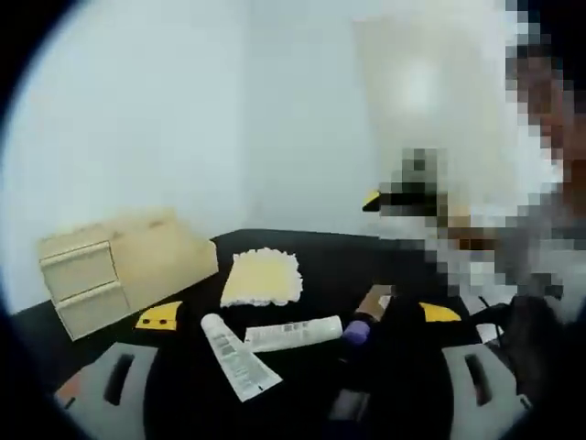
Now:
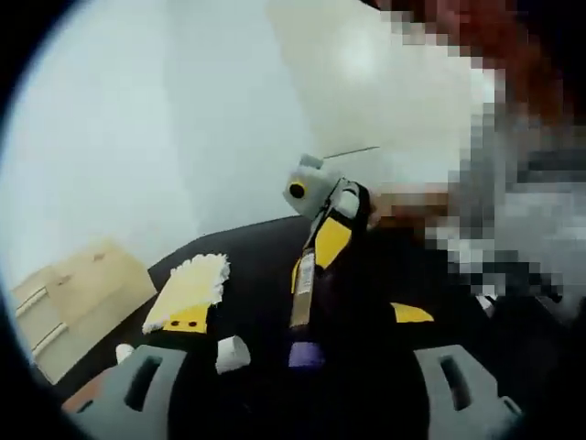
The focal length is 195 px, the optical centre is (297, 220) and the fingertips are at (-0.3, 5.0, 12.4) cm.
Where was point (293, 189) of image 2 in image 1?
[373, 203]
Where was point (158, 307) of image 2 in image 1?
[232, 287]
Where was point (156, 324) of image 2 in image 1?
[233, 300]
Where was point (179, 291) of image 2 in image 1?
[252, 277]
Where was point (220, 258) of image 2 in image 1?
[289, 257]
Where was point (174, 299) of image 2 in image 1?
[246, 283]
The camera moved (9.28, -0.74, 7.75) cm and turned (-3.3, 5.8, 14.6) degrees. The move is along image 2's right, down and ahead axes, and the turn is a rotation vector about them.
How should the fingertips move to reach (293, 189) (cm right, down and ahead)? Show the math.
In image 1: (373, 203)
Lens distortion: too large to triangulate
Depth by eye ≈ 26.0 cm
Right of the camera = (x − centre x) × depth ÷ focal length = (293 − 297) × 26.0 ÷ 195 = -0.5 cm
Down from the camera = (y − centre y) × depth ÷ focal length = (189 − 220) × 26.0 ÷ 195 = -4.1 cm
From the fingertips = (right, down, depth) − fingertips = (-0.5, -4.1, 26.0) − (-0.3, 5.0, 12.4) = (-0.2, -9.1, 13.6) cm
Would closing now pinch that exact spot? no
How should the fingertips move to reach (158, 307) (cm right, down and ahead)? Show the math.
In image 1: (232, 287)
Lens distortion: too large to triangulate
Depth by eye ≈ 20.4 cm
Right of the camera ≈ -19.6 cm
Down from the camera ≈ 12.3 cm
From the fingertips = (right, down, depth) − fingertips = (-19.6, 12.3, 20.4) − (-0.3, 5.0, 12.4) = (-19.3, 7.3, 8.0) cm
Would closing now pinch that exact spot? no
